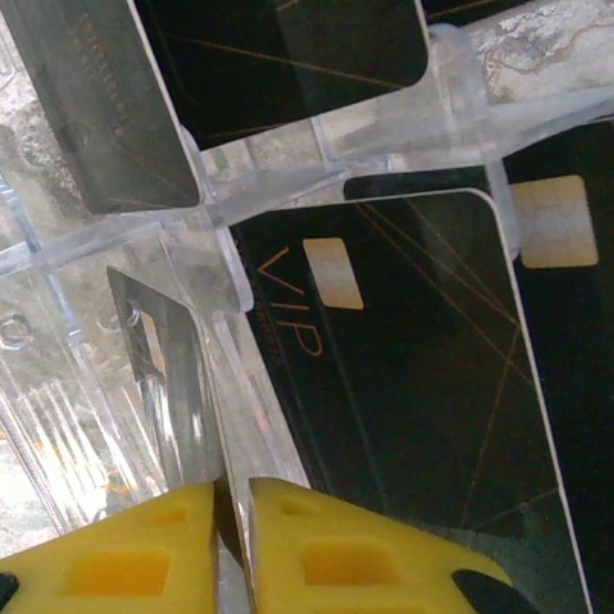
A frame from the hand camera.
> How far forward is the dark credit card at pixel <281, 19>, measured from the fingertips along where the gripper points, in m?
0.006 m
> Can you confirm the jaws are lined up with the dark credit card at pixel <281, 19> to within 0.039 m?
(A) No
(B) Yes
A
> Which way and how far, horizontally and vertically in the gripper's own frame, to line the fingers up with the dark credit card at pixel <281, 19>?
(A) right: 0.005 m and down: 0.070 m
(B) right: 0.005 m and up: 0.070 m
B
